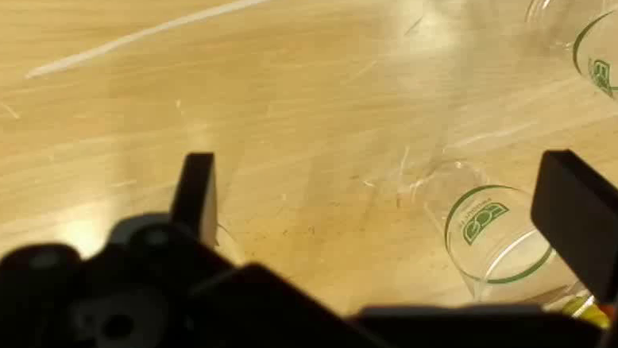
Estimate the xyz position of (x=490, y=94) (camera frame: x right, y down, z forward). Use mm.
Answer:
(125, -55, 406)

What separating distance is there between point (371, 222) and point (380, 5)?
15.8cm

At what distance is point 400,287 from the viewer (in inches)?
18.46

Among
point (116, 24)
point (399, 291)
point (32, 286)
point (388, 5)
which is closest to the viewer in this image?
point (32, 286)

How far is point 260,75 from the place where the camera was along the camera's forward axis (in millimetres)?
356

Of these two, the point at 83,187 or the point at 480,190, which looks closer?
the point at 83,187

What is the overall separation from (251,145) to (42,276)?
28.1 cm

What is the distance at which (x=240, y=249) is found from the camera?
1.349 feet

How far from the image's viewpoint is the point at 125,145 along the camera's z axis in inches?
13.92

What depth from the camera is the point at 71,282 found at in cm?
9.8

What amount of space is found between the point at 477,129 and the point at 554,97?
6.2cm

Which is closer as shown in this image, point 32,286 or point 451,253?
point 32,286

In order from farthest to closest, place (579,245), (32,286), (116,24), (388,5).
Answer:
(388,5), (116,24), (579,245), (32,286)

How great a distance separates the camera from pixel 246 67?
35.1 cm

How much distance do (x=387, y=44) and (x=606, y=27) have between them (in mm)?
136

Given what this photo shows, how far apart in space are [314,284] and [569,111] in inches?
8.91

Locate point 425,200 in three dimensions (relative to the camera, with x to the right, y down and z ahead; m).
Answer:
(0.085, 0.019, 0.435)

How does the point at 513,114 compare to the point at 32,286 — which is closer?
the point at 32,286

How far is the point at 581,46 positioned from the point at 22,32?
33.6 centimetres

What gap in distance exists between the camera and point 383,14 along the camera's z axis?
358mm

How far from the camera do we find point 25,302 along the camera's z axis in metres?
0.091

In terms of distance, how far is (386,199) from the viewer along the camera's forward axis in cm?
42.4

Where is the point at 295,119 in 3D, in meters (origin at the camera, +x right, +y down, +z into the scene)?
(-0.009, -0.035, 0.376)
